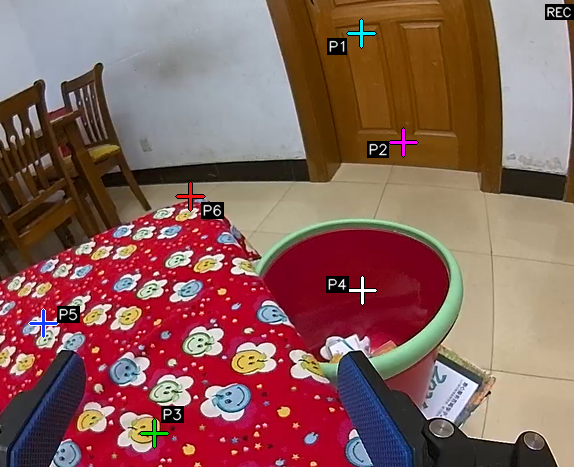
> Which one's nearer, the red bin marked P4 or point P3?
Point P3.
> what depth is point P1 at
Around 5.0 feet.
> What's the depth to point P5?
Around 1.2 feet.
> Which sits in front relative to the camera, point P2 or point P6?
Point P2.
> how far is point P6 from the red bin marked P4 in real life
Around 5.5 feet.
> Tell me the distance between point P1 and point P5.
Around 5.7 feet.
